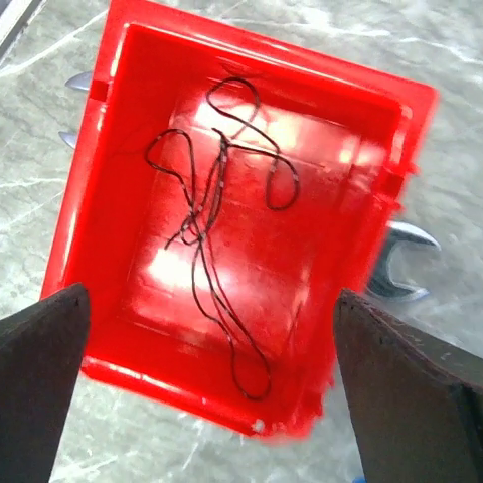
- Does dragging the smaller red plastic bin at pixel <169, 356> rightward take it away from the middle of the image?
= no
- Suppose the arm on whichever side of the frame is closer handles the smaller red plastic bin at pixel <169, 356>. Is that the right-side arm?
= no
